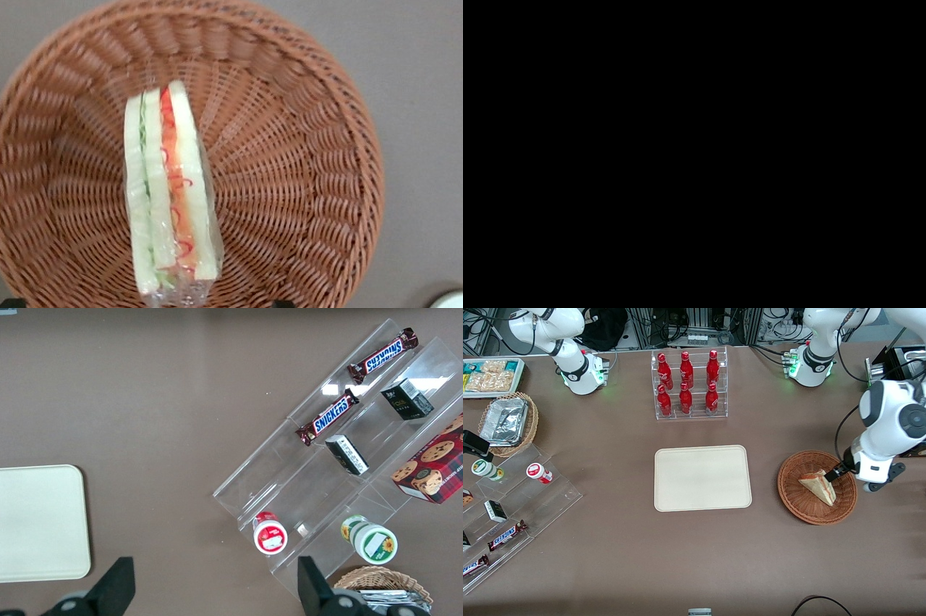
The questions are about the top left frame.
if the hand moves 6.6 cm straight ahead, does it still fall short of the wrapped sandwich located at x=168, y=194
Answer in JSON.
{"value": true}
Along the gripper's forward direction, how far do the fingertips have left to the wicker basket located at x=43, y=234? Measure in cm. Answer in JSON.
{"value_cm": 17.6}
Is the tool tip left of the wicker basket located at x=43, y=234? Answer in JSON.
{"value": false}
Determine the left-right offset of the wrapped sandwich located at x=168, y=194 from the fingertips. Measure in cm. Answer in JSON. Count right as positive.
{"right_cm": 0.4}
